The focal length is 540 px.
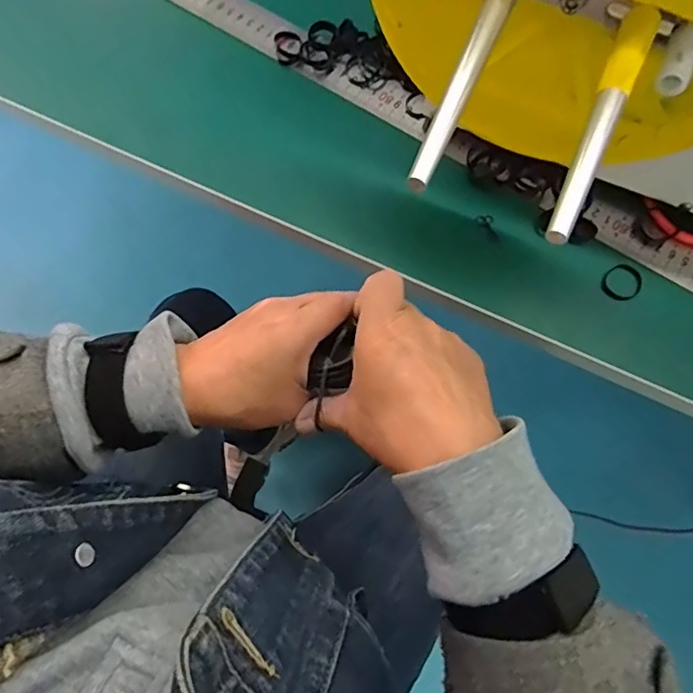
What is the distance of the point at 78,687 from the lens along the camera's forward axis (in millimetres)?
178

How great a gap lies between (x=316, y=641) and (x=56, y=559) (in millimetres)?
109

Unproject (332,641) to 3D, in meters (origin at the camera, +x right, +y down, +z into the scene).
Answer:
(-0.006, 0.126, 0.228)

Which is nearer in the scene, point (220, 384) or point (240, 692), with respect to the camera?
point (240, 692)

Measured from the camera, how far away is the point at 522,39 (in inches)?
10.32

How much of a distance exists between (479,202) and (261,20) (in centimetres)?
23.6

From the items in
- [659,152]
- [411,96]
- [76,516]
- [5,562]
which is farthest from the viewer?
[411,96]

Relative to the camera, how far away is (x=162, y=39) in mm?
457

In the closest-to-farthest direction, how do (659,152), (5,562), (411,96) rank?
(5,562) → (659,152) → (411,96)

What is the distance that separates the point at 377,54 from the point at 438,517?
352 millimetres

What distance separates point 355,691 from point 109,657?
0.09 meters

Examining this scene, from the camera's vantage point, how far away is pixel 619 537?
1289 millimetres

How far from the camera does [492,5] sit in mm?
224

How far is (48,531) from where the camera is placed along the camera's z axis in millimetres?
187

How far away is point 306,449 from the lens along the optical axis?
1053 mm

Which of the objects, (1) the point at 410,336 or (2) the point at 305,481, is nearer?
(1) the point at 410,336

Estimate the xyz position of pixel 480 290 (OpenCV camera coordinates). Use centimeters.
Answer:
(9.4, -3.9, 37.5)

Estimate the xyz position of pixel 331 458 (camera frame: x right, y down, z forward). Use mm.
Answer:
(-29, 221, 1058)

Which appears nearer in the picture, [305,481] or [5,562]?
[5,562]

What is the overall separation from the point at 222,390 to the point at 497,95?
8.63 inches

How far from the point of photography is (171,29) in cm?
45.1

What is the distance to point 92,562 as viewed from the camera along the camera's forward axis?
197mm

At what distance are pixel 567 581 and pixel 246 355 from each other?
0.18 m
